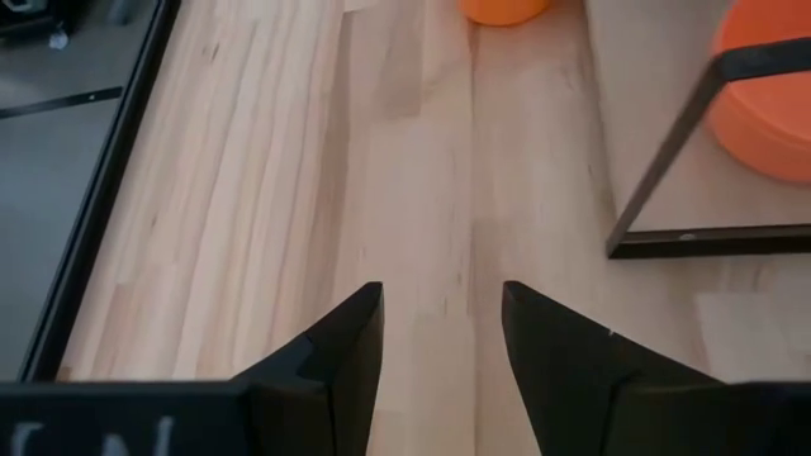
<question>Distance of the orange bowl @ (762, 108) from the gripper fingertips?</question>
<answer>18.8cm</answer>
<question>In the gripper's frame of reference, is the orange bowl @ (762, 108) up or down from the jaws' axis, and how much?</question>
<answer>up by 4.5cm</answer>
